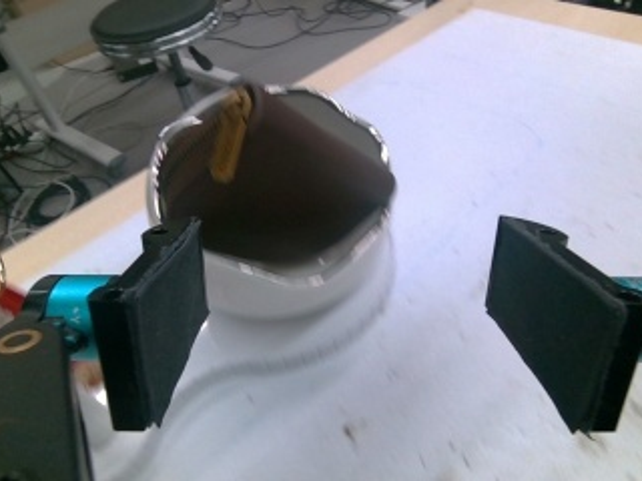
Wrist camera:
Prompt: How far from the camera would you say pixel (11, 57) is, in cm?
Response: 134.2

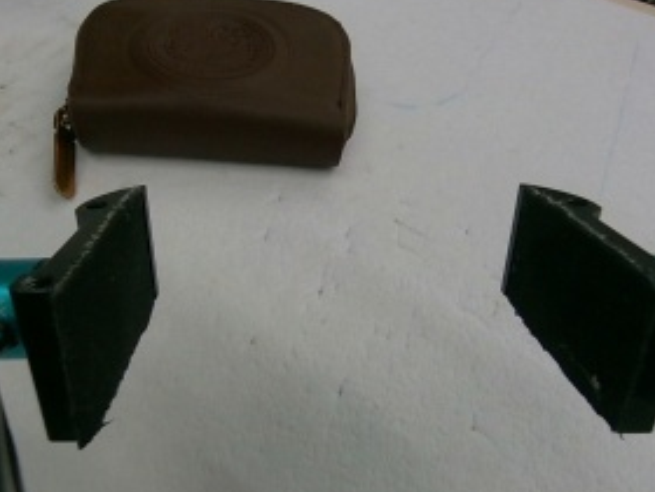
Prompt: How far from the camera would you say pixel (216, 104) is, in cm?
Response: 17.3

